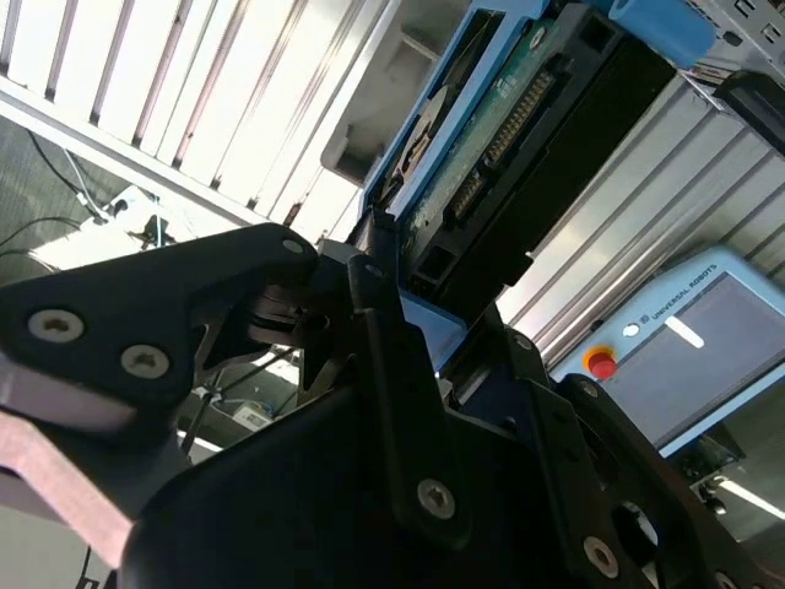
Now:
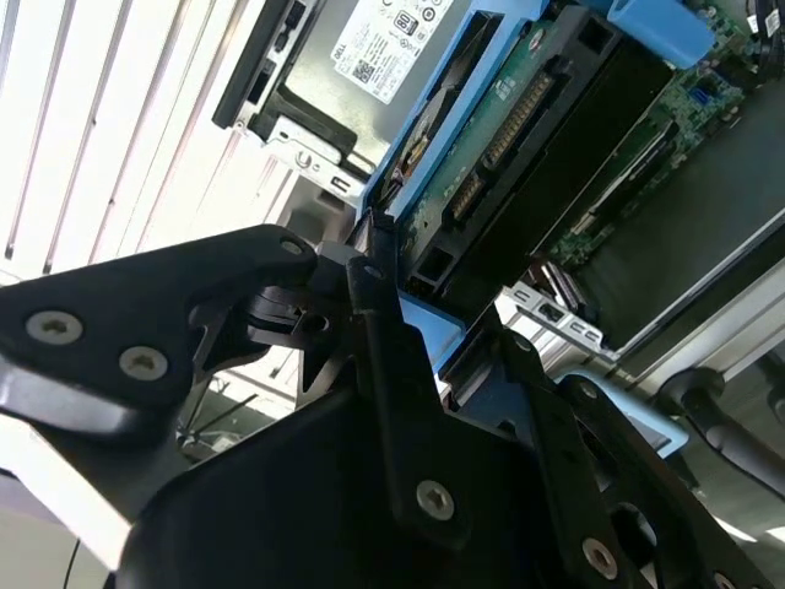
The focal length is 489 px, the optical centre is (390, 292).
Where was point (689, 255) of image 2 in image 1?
out of view
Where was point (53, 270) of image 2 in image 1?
[102, 117]
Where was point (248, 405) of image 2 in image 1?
[269, 370]
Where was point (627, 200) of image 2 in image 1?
out of view
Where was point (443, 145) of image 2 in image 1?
moved
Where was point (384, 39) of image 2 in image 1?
out of view
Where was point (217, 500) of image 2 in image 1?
on the gripper
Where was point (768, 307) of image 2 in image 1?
out of view
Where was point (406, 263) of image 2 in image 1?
moved
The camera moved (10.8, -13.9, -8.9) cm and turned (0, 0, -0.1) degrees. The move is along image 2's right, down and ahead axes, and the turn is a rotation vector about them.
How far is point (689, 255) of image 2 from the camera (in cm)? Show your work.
Same point in image 1: out of view, so can't triangulate
Depth by eye ≈ 37.3 cm
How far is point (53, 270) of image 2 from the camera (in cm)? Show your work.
Same point in image 1: (102, 117)
Lens distortion: small
With the camera's turn undone = (102, 117) rotated by (0, 0, 0.1) degrees = (102, 116)
Shift in y = 116 - 270 = -154 px
Pixels from centre = 116 - 292 = -176 px
Depth = (focal length · move down - pixels from centre · move ahead) / shift = (489 · (-13.9) - (-176) · (-8.9)) / (-154) = (-6797.1 - 1566.4) / (-154) = -8363.5 / (-154) = 54.3 cm
